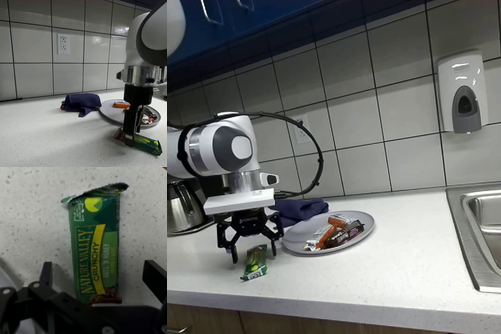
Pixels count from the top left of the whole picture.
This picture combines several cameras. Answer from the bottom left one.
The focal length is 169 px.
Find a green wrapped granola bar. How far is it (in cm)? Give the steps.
Position in the image: (94, 243)
Edge pixels: (87, 302), (95, 188)
Apparent size = sqrt((95 - 87)^2 + (302 - 188)^2) = 114 px
True size: about 10.2 cm
Distance = focal length * true size / apparent size = 169 * 10.2 / 114 = 15.1 cm
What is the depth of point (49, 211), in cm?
15.4
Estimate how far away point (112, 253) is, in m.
0.15
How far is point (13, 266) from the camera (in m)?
0.17
